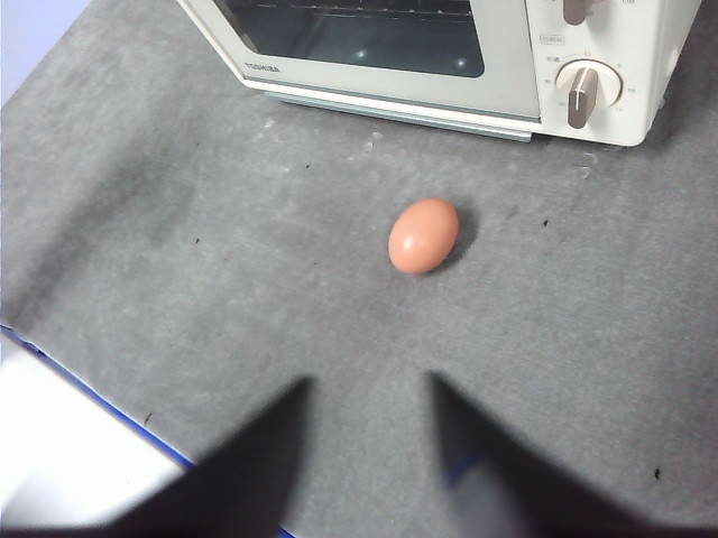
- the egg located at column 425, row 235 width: 0.042 meters
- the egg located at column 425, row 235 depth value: 0.339 meters
